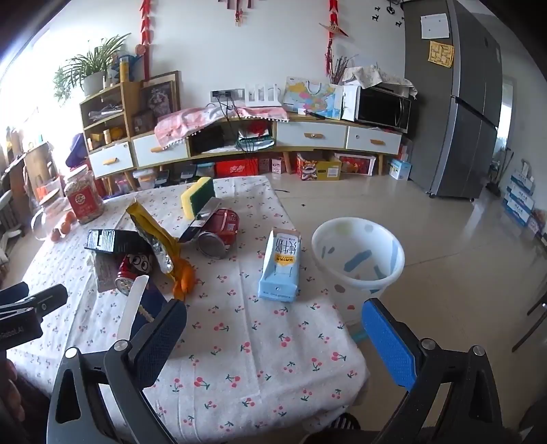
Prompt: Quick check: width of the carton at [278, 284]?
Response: Around 46 millimeters.

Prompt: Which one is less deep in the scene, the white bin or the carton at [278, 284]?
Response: The carton.

